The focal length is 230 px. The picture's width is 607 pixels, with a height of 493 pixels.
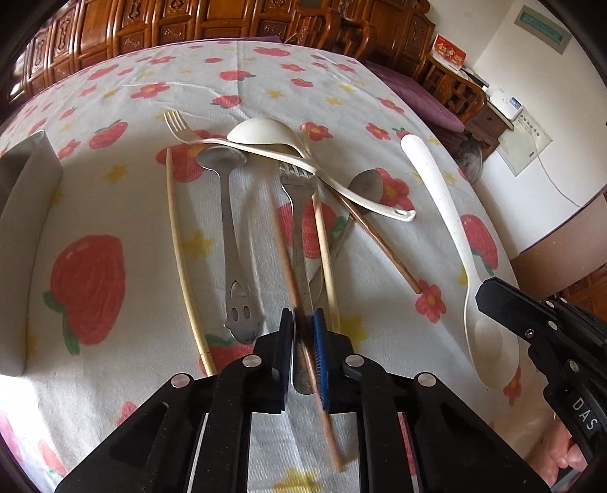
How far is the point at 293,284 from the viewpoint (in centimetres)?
13.8

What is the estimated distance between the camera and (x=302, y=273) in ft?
0.471

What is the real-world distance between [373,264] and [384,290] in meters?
0.021

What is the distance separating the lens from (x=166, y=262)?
0.126 metres

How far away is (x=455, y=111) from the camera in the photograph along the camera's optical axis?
0.829m

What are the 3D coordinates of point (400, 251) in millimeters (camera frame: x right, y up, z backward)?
(78, 5, -176)

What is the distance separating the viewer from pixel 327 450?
0.330 feet

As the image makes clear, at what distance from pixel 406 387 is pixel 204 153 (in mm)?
198

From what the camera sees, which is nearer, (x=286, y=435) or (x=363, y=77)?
(x=286, y=435)

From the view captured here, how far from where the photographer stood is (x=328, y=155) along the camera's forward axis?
205 millimetres

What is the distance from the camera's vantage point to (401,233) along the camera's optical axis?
0.185 m

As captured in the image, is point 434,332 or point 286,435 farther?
point 434,332

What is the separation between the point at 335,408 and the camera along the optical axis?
0.208 feet

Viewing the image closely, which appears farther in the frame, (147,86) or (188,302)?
(147,86)

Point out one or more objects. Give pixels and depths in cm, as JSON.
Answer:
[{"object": "white ladle", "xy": [261, 131], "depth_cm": 16.4}, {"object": "steel spoon", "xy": [227, 212], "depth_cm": 15.1}, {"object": "white fork", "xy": [178, 125], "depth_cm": 17.6}, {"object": "brown chopstick", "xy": [284, 250], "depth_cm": 15.0}, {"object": "steel fork", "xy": [299, 212], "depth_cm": 15.8}]

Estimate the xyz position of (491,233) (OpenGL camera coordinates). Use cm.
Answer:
(25.7, 3.3, -24.0)

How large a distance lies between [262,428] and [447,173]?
352 mm

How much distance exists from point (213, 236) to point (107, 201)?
0.325ft
